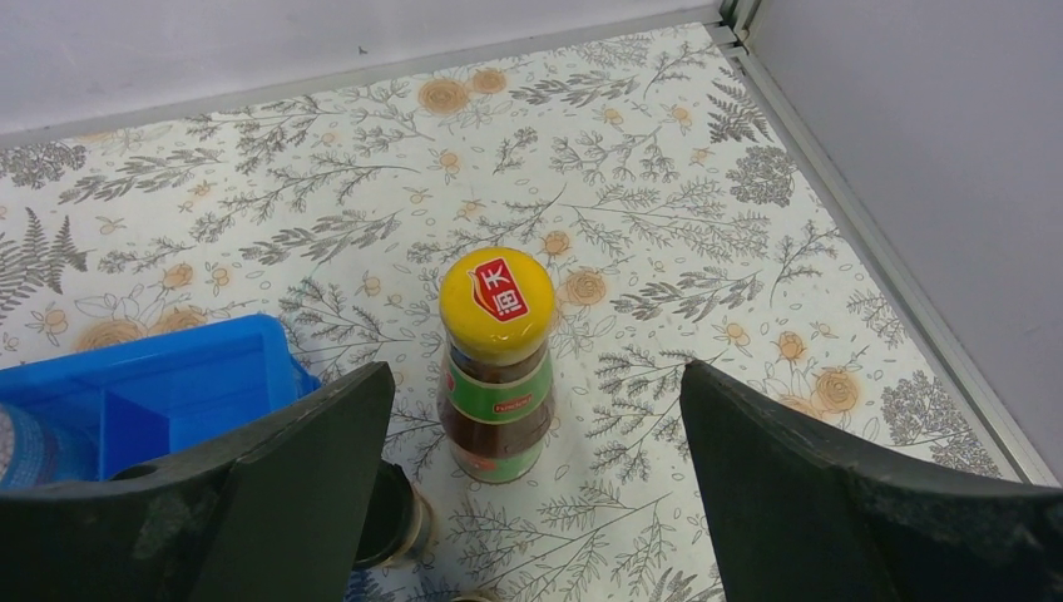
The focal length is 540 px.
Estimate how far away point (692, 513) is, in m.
0.312
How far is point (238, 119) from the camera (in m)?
0.414
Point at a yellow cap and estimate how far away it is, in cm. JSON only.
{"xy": [497, 291], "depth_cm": 15.1}
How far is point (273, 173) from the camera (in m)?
0.395
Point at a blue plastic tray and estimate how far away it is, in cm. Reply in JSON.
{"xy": [161, 391], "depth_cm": 27.6}
